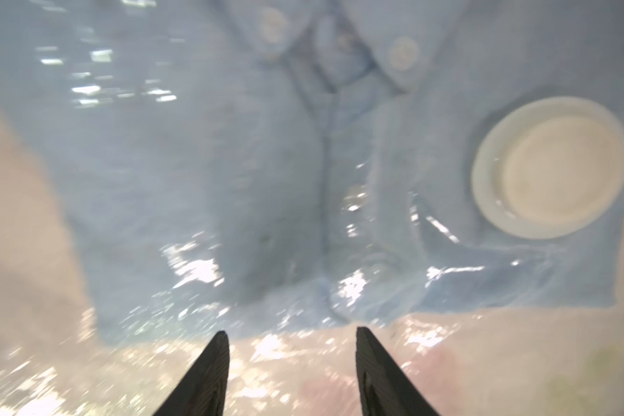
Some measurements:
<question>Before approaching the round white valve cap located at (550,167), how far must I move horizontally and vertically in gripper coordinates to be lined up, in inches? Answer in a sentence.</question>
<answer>Move the gripper 5.3 in to the right and 2.0 in up.</answer>
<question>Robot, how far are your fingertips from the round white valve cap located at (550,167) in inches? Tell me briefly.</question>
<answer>6.1 in, roughly.</answer>
